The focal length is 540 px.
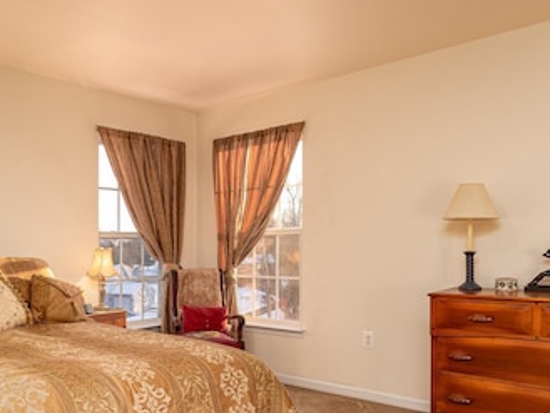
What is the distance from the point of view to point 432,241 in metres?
4.10

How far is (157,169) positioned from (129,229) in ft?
2.04

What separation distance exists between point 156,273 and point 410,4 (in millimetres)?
3041

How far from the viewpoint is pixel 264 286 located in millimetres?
4991

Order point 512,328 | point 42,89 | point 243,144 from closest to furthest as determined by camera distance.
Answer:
point 512,328 → point 42,89 → point 243,144

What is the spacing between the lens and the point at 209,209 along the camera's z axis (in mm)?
5316

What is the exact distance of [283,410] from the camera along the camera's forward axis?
97.3 inches

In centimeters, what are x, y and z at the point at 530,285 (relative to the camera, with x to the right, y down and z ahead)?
(153, 50, 355)

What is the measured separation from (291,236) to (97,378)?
3.11 m

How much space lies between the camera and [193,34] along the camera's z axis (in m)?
3.52

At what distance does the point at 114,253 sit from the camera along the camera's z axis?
182 inches

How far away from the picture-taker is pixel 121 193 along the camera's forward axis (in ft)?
15.2

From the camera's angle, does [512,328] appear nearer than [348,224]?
Yes

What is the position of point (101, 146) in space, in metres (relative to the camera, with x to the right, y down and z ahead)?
(-1.50, -0.52, 4.52)

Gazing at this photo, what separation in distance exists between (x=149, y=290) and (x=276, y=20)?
2.67 meters

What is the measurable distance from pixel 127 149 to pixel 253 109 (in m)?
1.22

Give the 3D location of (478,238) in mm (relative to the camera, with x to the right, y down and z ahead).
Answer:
(1355, 234, 3933)

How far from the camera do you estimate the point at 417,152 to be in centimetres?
422

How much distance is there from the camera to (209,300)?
4718mm

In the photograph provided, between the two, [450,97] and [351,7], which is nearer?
[351,7]

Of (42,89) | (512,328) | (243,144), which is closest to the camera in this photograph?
(512,328)

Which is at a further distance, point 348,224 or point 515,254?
point 348,224

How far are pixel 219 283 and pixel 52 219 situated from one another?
5.24 feet
